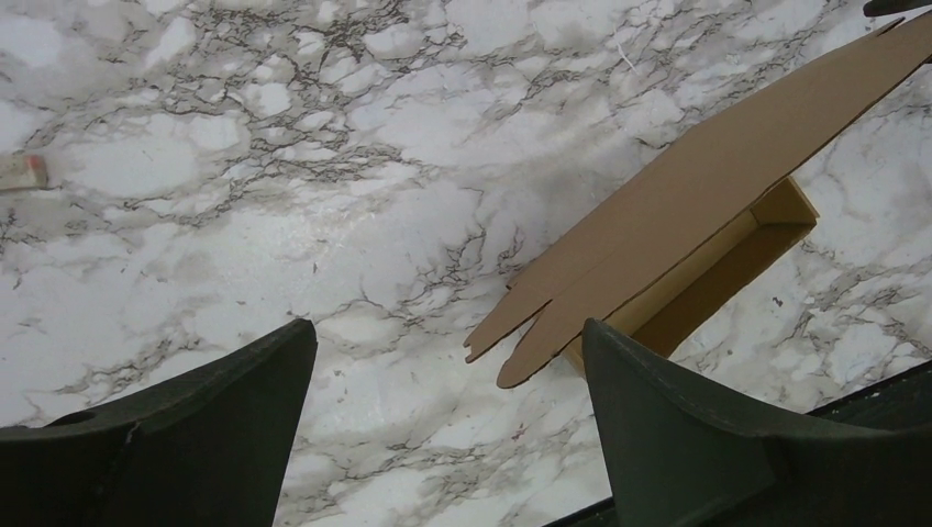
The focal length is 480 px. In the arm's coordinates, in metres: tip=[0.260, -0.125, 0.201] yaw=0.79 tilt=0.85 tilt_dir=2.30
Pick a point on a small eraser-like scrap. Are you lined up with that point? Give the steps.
Small eraser-like scrap: pixel (24, 175)
Where the gripper would land if it went straight down: (436, 288)
Error right in the image ≈ -0.260 m
Error up in the image ≈ 0.073 m
Image right, in the arm's axes = (cos(yaw), sin(yaw)) = (cos(0.79), sin(0.79)) = (0.704, 0.710)
Image up, in the arm's axes = (-sin(yaw), cos(yaw)) = (-0.710, 0.704)
Move = error right · image right + error up · image up = -0.260 · (0.704, 0.710) + 0.073 · (-0.710, 0.704) = (-0.235, -0.133) m
New position = tip + move = (0.260, -0.125) + (-0.235, -0.133) = (0.025, -0.258) m
Length of the move = √((-0.235)² + (-0.133)²) = 0.270 m
Lined up (within 0.02 m)? 0.270 ≥ 0.02, so no
